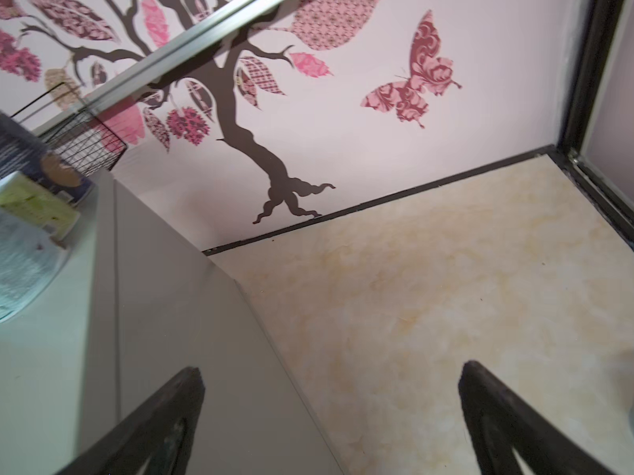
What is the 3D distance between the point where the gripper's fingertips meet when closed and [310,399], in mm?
393

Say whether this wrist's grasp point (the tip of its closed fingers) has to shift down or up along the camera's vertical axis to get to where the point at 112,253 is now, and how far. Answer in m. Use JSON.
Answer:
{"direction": "up", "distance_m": 0.033}

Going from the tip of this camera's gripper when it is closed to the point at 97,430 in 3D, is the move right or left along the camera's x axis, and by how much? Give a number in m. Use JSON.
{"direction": "left", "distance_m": 0.104}

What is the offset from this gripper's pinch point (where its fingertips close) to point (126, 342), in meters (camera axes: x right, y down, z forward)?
(-0.131, 0.020, 0.093)

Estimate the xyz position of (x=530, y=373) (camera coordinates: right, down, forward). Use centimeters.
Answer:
(27.0, 16.0, 33.1)

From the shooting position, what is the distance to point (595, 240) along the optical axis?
379 millimetres

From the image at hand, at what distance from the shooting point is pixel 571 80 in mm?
447

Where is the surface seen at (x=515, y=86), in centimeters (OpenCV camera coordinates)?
(37.5, -26.6, 47.2)

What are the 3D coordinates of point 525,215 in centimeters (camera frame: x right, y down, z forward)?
(36.7, -3.7, 44.9)

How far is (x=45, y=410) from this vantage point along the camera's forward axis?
0.462 ft

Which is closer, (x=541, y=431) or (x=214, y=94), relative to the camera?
(x=541, y=431)

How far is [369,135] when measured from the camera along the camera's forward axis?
22.09 inches

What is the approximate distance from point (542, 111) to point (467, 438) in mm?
556

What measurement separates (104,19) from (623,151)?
0.876 metres

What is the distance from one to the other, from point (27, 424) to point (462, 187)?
2.061 feet

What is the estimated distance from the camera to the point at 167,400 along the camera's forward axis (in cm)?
8.1

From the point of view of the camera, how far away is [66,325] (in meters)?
0.182

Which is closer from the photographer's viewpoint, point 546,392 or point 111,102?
point 546,392

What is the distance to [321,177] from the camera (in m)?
0.643

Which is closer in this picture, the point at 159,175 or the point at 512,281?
the point at 512,281

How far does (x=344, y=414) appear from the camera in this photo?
402 mm

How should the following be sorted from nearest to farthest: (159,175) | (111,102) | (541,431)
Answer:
(541,431), (111,102), (159,175)

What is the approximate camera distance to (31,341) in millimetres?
190

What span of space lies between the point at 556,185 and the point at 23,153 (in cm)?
77.1

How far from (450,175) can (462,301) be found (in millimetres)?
309

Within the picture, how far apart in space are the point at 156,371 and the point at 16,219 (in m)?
0.181

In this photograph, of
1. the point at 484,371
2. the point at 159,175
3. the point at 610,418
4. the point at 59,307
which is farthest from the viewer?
the point at 159,175
